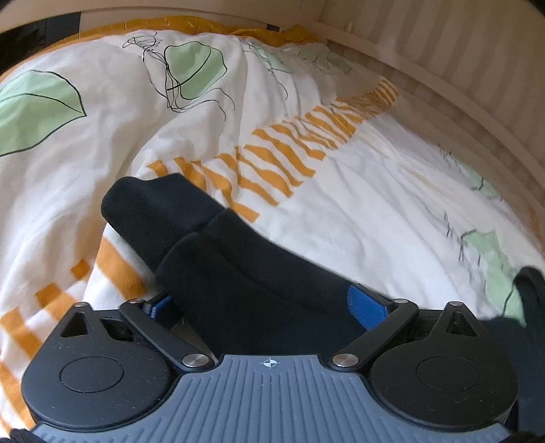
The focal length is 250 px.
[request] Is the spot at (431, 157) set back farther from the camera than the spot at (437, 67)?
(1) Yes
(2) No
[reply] 2
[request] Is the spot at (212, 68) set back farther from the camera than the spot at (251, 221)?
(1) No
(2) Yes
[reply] 2
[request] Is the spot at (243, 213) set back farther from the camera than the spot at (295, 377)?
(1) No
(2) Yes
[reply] 2
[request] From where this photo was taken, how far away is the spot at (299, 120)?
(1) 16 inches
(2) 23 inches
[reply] 1
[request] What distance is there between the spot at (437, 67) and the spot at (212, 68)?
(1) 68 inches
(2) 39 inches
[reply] 2
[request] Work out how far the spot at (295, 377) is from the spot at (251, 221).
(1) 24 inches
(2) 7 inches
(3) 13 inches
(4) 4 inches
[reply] 2
